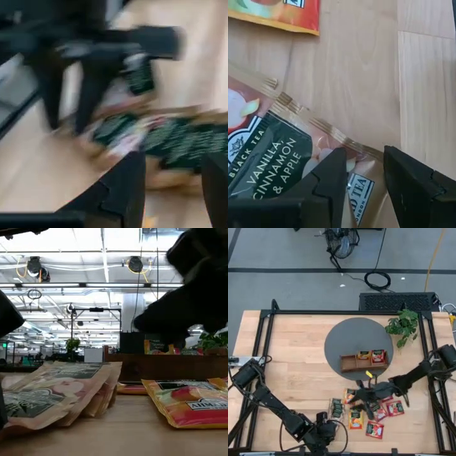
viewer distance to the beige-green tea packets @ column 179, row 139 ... 188 mm.
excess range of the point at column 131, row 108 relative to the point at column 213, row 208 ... 145 mm.
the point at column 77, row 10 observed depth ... 180 mm.
